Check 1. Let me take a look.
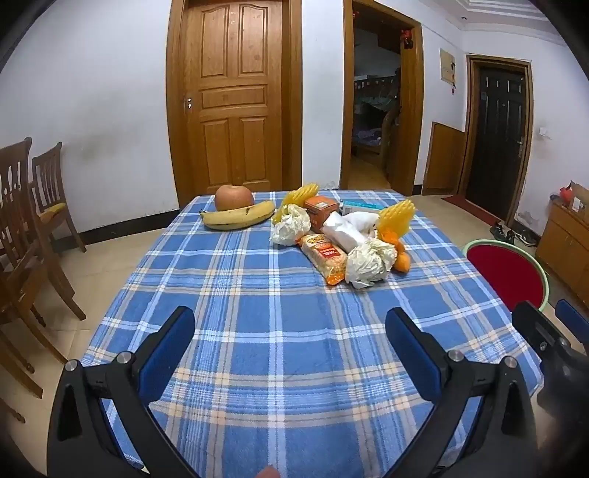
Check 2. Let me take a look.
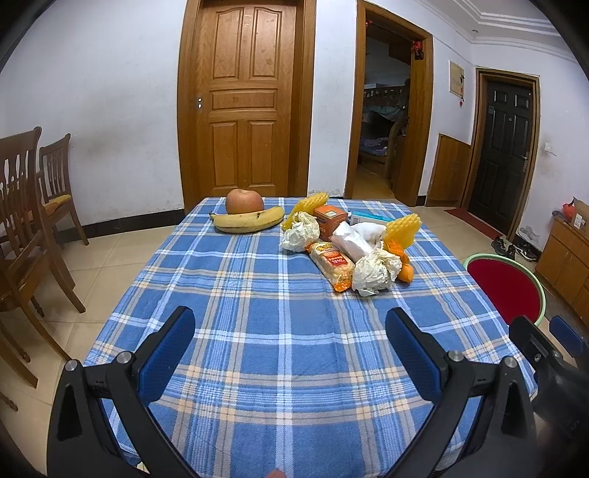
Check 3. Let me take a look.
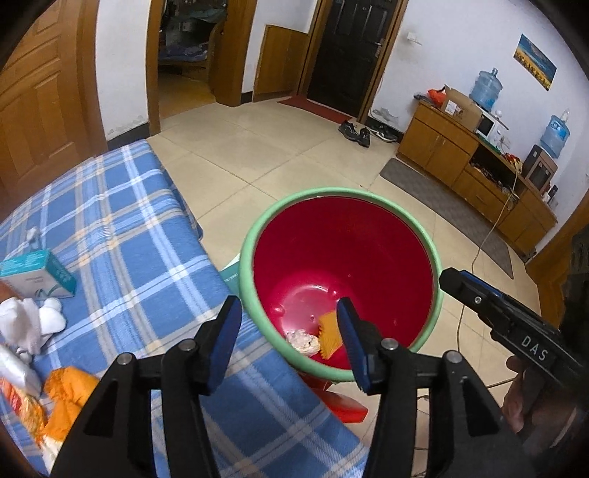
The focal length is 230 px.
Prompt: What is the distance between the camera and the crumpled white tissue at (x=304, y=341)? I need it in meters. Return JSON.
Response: {"answer_m": 0.374}

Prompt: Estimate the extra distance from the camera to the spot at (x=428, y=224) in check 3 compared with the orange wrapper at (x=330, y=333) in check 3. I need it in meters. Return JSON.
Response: {"answer_m": 0.842}

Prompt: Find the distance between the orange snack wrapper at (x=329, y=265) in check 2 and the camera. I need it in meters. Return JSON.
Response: {"answer_m": 0.300}

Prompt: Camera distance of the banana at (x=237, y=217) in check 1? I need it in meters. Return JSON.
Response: {"answer_m": 0.377}

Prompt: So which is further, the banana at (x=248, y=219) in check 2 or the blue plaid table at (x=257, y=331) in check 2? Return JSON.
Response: {"answer": "banana"}

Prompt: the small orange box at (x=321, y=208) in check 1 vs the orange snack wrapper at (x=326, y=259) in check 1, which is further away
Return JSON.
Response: {"answer": "small orange box"}

